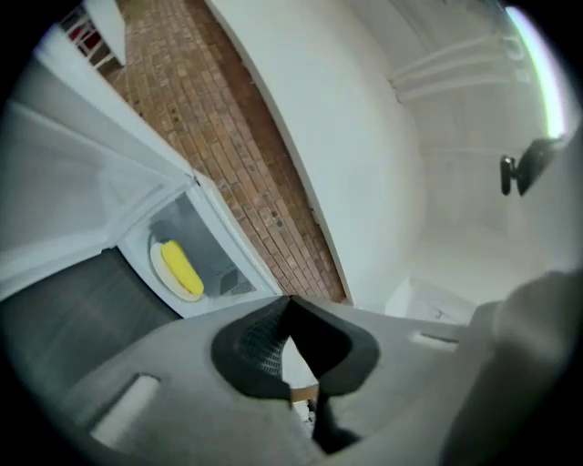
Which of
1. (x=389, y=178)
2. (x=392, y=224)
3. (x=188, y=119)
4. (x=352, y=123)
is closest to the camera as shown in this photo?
(x=188, y=119)

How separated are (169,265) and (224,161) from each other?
1.859 ft

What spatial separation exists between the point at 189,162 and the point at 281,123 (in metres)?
0.50

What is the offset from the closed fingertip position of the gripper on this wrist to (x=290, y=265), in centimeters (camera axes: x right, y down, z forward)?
(-2.0, 17.9, 81.3)

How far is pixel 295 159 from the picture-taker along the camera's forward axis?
69.0 cm

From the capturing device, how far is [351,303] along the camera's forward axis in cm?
119.7

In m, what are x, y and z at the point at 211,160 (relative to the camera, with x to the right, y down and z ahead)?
(-0.402, -0.358, 0.590)

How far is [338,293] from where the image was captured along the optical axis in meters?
1.23

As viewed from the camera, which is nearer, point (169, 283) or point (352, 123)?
point (169, 283)

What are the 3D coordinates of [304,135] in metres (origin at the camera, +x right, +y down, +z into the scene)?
(0.065, -0.491, 0.614)

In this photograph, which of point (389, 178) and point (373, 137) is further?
point (389, 178)

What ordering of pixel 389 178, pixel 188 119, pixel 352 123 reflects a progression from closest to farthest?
pixel 188 119, pixel 352 123, pixel 389 178

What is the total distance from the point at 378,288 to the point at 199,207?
5.151 feet

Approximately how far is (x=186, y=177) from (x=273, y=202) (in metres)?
0.60

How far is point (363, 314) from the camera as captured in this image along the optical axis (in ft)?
0.23

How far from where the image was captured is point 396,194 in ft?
3.43

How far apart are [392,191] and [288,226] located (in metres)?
0.95

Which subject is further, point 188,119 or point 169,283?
point 188,119

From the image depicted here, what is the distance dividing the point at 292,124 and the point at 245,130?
252 millimetres

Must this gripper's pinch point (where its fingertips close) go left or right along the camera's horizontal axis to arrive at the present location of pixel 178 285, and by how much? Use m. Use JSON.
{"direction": "left", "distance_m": 0.285}

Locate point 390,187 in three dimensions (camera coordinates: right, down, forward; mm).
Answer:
(829, -368, 986)

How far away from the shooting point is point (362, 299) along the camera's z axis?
47.09 inches

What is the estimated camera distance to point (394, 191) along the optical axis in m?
1.02

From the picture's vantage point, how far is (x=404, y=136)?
0.95 meters

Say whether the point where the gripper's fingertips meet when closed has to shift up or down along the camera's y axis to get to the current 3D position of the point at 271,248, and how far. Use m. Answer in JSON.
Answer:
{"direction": "down", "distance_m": 0.054}

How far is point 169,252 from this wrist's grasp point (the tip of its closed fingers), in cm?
33.9

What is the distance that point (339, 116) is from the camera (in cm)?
65.2
